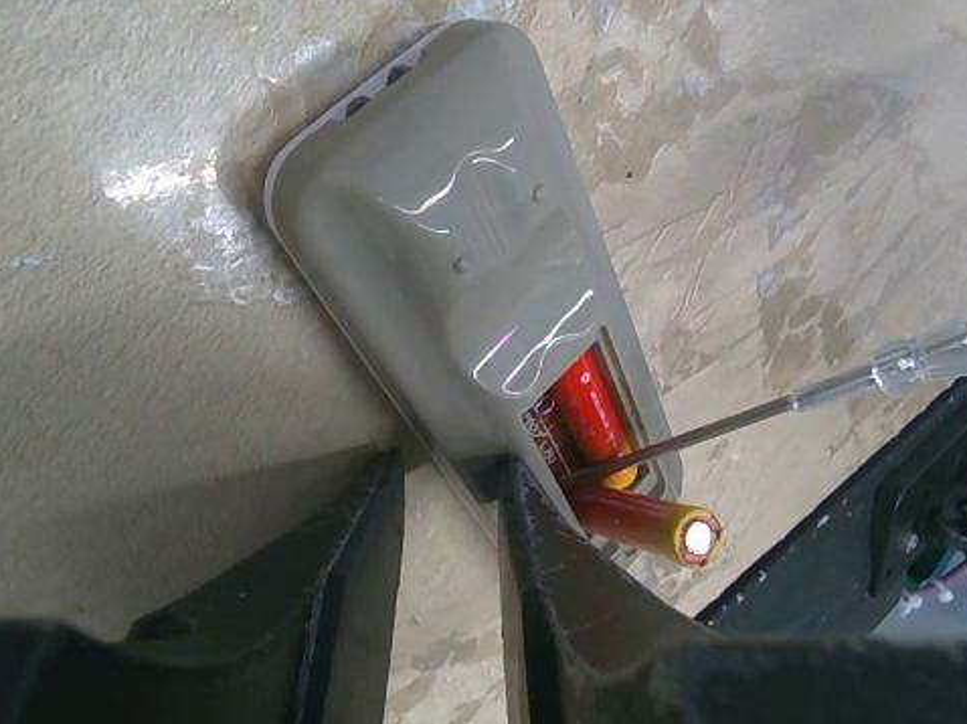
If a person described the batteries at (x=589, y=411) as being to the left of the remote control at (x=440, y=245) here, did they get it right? No.
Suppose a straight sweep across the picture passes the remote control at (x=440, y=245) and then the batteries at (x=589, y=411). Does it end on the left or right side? Right.
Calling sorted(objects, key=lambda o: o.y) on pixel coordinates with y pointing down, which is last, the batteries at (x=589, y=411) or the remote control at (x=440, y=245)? The batteries.
